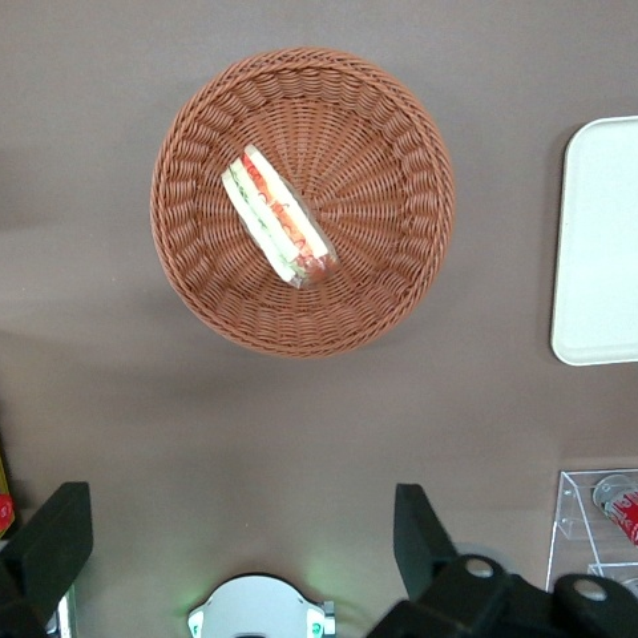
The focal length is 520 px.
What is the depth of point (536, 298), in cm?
57.6
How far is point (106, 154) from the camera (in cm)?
53.6
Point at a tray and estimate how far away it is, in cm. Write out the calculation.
Position in the image: (632, 269)
Edge pixels: (629, 117), (629, 360)
Size in the image = 360 − 117 = 243 px
True size ≈ 26.6 cm
Distance from the camera = focal length × true size / size in the image = 520 × 26.6 / 243 = 56.9 cm
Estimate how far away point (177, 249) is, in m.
0.52
